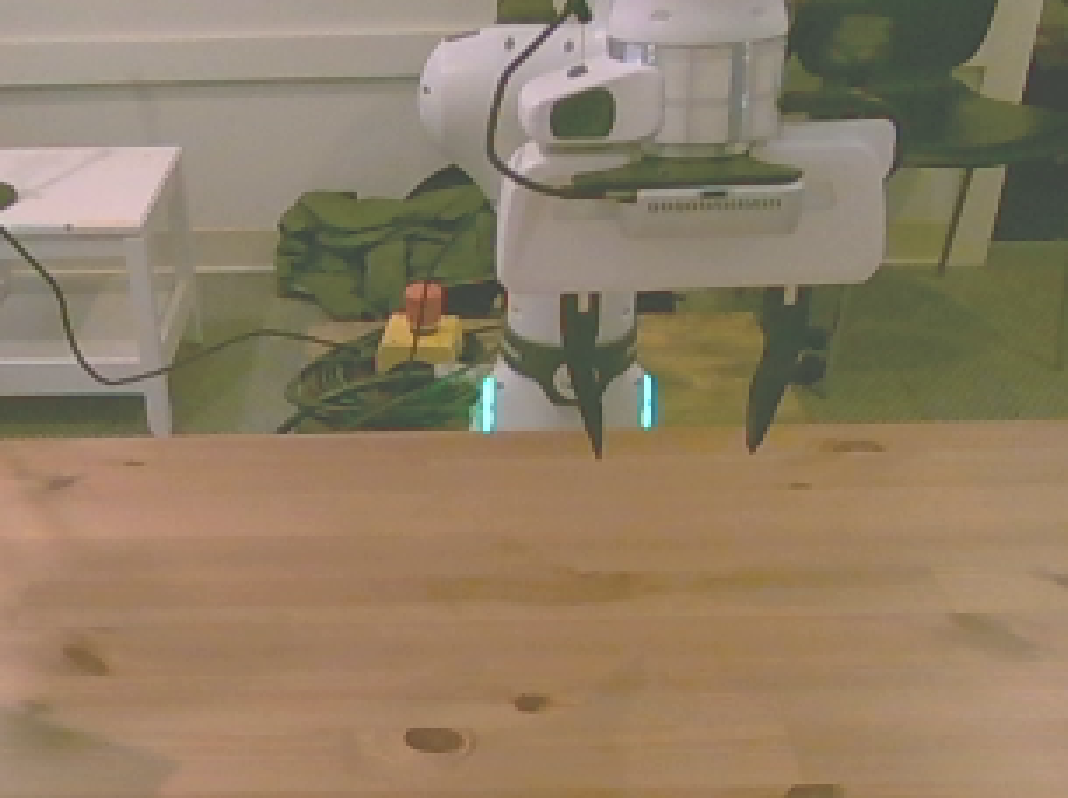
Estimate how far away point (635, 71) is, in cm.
65.1
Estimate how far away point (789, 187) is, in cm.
68.6
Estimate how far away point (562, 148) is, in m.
0.666
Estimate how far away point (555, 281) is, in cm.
71.0
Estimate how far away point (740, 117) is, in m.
0.647
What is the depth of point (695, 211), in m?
0.693
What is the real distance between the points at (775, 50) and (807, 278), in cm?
11.9
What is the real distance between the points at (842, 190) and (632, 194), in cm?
10.3
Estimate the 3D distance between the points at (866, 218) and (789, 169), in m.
0.048
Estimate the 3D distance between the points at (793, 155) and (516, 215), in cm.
13.8
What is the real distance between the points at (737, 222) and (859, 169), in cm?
6.3
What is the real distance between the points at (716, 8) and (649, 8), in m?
0.031
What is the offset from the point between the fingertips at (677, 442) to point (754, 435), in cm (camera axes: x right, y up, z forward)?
3.9, 0.3, -1.4
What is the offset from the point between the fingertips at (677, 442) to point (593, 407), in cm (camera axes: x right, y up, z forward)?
-5.0, 1.8, -2.0
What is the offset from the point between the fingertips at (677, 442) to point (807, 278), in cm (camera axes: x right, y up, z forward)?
5.2, 8.0, -6.3
